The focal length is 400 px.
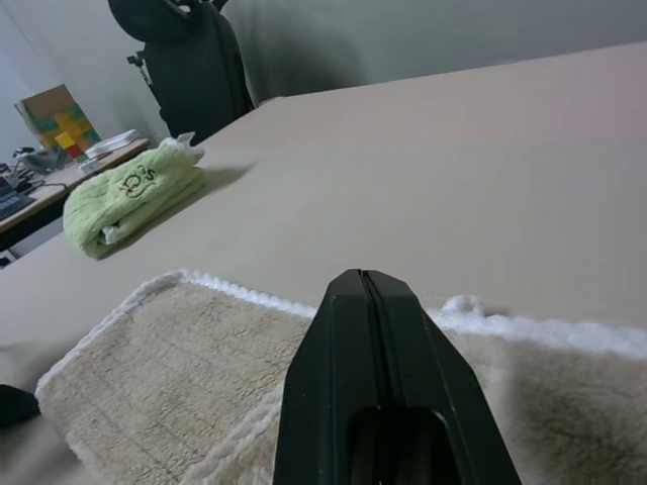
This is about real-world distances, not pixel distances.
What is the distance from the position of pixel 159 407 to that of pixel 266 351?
0.192 feet

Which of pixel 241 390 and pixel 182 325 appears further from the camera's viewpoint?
pixel 182 325

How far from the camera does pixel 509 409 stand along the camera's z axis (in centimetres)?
11.5

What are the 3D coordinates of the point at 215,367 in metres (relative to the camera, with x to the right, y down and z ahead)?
(-0.050, 0.062, 0.196)

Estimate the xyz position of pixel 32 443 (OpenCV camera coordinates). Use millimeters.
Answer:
(-163, 115, 225)

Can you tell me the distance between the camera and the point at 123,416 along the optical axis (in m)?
0.20

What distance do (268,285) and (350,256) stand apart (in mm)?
53

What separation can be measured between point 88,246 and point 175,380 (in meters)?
0.29

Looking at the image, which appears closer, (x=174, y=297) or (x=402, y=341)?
(x=402, y=341)

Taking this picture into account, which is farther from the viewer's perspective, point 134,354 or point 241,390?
point 134,354

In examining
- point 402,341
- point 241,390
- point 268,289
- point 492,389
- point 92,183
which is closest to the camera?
point 402,341

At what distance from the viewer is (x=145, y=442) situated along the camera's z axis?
0.18 meters

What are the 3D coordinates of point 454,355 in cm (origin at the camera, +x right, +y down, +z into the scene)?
(2.3, 1.9, 6.7)

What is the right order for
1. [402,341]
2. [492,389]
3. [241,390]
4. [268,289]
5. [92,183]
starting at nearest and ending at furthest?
[402,341] < [492,389] < [241,390] < [268,289] < [92,183]

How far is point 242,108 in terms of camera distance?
0.87 meters

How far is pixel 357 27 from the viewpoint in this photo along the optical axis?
0.84 meters

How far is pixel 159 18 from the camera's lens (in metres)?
0.86

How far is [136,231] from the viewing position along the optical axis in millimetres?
448

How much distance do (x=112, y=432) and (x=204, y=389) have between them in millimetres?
54

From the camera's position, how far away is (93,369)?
24.7 centimetres

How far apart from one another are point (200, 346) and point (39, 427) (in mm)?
114

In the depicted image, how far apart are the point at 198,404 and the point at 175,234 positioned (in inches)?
9.95

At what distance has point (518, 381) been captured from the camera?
12.2 cm
